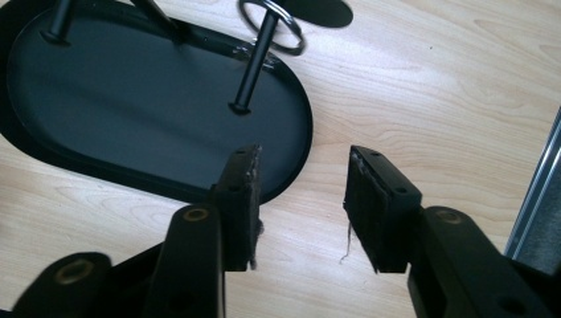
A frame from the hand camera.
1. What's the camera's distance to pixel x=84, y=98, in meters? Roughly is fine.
I'd say 0.28 m.
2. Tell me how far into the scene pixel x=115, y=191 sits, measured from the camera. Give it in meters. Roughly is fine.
I'd estimate 0.29 m.
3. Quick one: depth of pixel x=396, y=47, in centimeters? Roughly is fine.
29 cm or so.
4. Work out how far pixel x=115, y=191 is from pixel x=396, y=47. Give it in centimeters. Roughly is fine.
That's roughly 32 cm.
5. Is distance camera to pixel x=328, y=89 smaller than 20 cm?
no
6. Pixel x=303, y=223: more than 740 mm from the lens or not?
no
